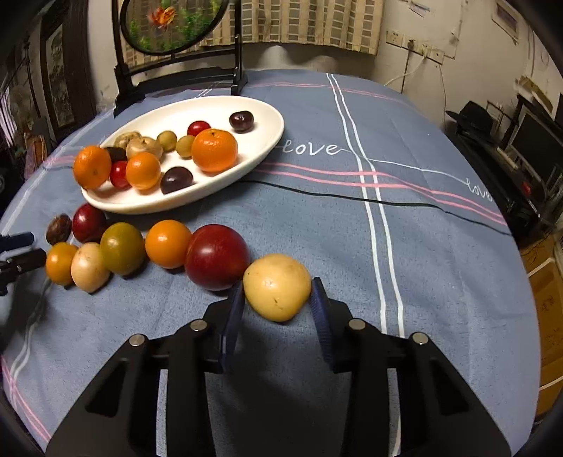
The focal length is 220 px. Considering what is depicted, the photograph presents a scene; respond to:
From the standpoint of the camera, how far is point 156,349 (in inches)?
2.57

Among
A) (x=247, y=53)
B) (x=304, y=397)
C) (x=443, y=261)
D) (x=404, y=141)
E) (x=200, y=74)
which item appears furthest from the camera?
(x=247, y=53)

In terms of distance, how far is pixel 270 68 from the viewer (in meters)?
0.88

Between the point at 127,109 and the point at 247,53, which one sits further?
the point at 247,53

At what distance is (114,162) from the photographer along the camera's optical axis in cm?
18.0

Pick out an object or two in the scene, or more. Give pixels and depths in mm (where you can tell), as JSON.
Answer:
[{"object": "large red plum", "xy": [216, 256], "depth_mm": 114}, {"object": "yellow fruit", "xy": [276, 287], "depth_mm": 107}, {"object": "white oval dish", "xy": [267, 116], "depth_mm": 249}, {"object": "round painted screen", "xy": [172, 25]}]

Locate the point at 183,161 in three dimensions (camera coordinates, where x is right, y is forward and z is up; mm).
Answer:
(-107, 220, 78)

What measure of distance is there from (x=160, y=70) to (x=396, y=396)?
1.53 m

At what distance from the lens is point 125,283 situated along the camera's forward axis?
0.436 ft

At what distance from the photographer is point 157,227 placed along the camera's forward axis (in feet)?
0.43

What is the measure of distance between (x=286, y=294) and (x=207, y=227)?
0.06 meters

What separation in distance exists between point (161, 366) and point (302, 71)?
68.9cm

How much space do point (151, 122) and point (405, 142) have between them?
1.280 feet

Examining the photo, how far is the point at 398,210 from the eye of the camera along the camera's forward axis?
17.4 cm

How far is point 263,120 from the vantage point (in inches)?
9.91

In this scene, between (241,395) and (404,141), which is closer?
(241,395)

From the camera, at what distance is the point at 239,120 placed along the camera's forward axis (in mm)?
244

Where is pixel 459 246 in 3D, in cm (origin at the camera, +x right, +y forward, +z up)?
(16.6, 14.8, -1.6)
